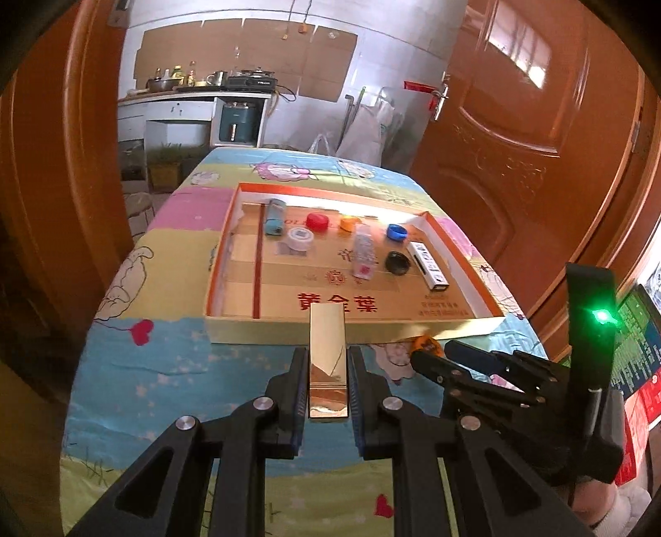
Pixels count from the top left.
1. Compared to the shiny gold bar at (326, 371), how much farther from the lens is the shallow gold cardboard tray at (257, 330)?
1) 1.2 centimeters
2) 6.1 centimeters
3) 2.1 centimeters
4) 3.5 centimeters
2
2. Which is further off, the spot at (367, 281) or the spot at (438, 98)?
1) the spot at (438, 98)
2) the spot at (367, 281)
1
3. What is the distance between the spot at (367, 281) and the shallow gold cardboard tray at (257, 330), measured point to point?
1) 28.1 centimeters
2) 13.6 centimeters
3) 3.2 centimeters
4) 6.6 centimeters
2
4. Which object has the greater depth, the spot at (159, 159) or the spot at (368, 286)?
1) the spot at (159, 159)
2) the spot at (368, 286)
1
5. How much greater is the camera distance to the spot at (444, 356) than to the spot at (458, 375)?
1) 6.8 centimeters
2) 4.1 centimeters
1
6. what depth is the spot at (215, 451) at
1) 5.9 centimeters
2) 12.0 centimeters
3) 24.5 centimeters
1
7. I'd like to know the distance between the shiny gold bar at (326, 371) and the spot at (444, 356).
1) 28.2 centimeters
2) 14.5 centimeters
2
